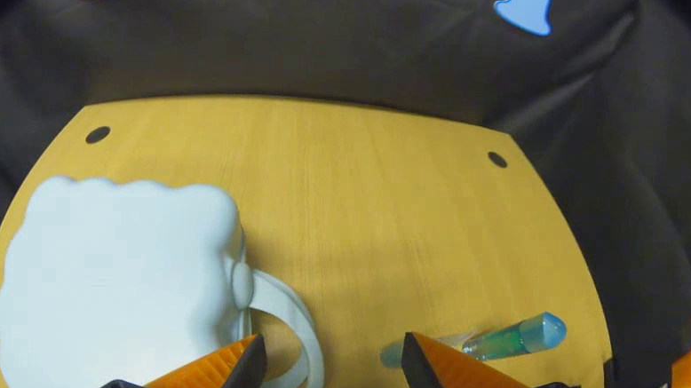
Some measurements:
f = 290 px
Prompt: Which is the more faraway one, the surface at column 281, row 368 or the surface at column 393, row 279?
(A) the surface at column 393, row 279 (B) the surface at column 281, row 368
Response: (A) the surface at column 393, row 279

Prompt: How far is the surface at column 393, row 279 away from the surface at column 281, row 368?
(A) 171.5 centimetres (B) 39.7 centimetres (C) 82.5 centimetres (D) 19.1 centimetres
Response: (D) 19.1 centimetres

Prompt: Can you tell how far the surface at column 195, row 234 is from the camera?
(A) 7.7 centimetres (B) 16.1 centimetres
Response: (B) 16.1 centimetres

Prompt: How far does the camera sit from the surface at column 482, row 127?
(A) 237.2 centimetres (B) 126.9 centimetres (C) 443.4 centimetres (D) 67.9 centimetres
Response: (D) 67.9 centimetres

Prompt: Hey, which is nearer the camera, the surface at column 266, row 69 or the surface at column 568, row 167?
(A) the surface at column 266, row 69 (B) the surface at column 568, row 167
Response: (A) the surface at column 266, row 69

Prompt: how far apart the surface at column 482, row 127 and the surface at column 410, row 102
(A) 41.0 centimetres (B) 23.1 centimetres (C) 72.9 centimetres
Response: (B) 23.1 centimetres

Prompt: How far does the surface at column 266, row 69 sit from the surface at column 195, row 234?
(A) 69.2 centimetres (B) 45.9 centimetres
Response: (B) 45.9 centimetres

